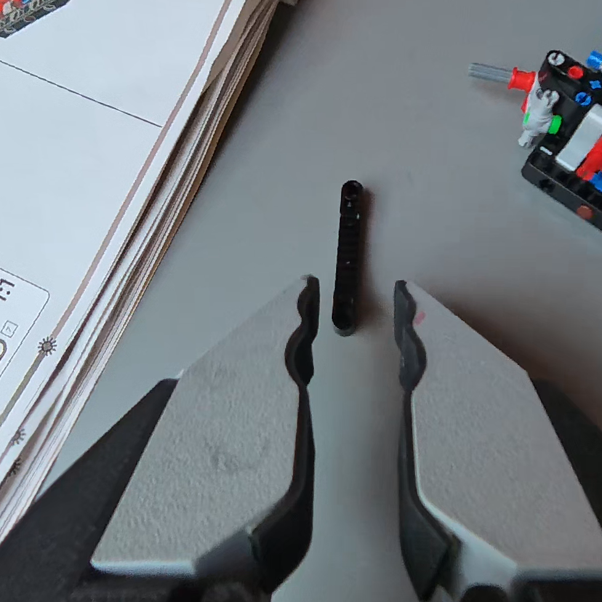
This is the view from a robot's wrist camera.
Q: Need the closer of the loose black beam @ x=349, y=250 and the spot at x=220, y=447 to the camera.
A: The spot at x=220, y=447
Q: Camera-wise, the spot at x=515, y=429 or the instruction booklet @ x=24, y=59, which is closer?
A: The spot at x=515, y=429
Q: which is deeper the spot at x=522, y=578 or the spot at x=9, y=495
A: The spot at x=9, y=495
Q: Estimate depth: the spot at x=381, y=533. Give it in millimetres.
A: 148 mm
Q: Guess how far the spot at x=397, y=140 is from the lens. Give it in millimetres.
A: 191 mm
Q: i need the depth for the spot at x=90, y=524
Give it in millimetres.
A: 71 mm
